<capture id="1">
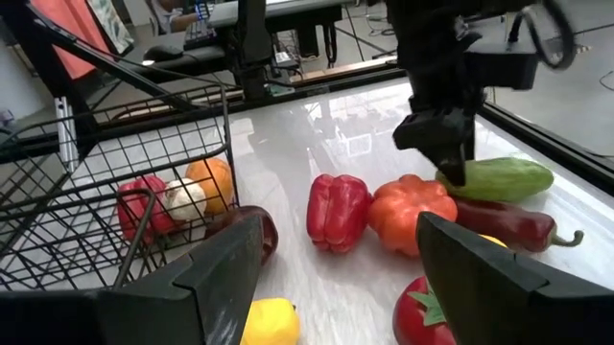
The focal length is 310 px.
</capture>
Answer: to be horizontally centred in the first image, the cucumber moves left.
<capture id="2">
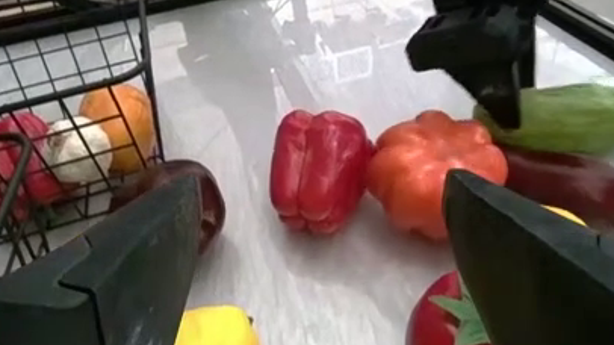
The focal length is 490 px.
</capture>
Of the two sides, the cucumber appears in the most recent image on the right.
